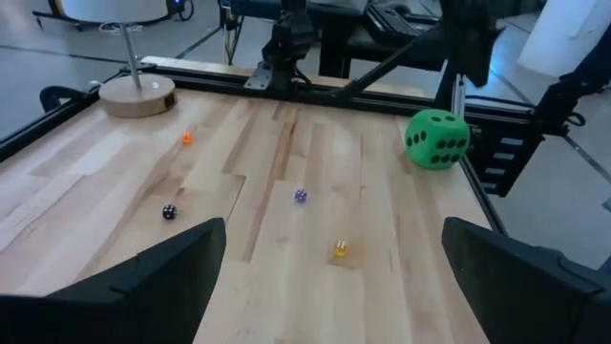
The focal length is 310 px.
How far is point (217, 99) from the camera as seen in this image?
68.1 cm

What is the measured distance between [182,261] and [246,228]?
12.84 inches

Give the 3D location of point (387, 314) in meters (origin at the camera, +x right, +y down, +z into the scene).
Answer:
(0.082, 0.146, 0.320)

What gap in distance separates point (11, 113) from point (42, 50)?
59.47 inches

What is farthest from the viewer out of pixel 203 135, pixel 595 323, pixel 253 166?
pixel 203 135

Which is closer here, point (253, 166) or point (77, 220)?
point (77, 220)

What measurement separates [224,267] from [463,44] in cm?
42.0

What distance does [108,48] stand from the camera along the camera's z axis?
3501mm

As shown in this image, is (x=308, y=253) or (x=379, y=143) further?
(x=379, y=143)

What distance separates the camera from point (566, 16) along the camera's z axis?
11.630ft

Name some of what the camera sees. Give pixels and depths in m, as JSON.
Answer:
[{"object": "bright green die", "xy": [438, 139], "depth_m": 0.504}]

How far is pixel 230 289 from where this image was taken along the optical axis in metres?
0.33

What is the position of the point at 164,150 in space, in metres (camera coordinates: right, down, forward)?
(-0.240, -0.040, 0.514)

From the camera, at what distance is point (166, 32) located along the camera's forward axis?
13.352ft

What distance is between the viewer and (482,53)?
0.42 meters

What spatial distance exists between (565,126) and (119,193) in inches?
34.92

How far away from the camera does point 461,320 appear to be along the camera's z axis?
32.1 cm

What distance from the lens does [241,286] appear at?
0.33 metres
